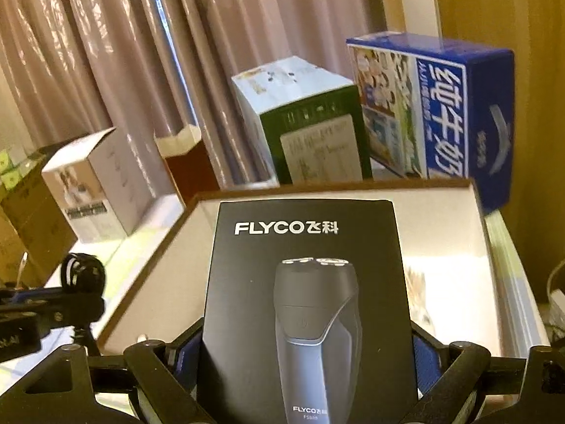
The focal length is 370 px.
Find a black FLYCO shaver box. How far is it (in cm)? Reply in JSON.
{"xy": [308, 330], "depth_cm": 11.6}
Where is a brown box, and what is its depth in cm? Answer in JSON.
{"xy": [17, 221], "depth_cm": 98.5}
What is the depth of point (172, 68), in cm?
129.4
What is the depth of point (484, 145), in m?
0.408
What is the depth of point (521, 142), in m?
0.564
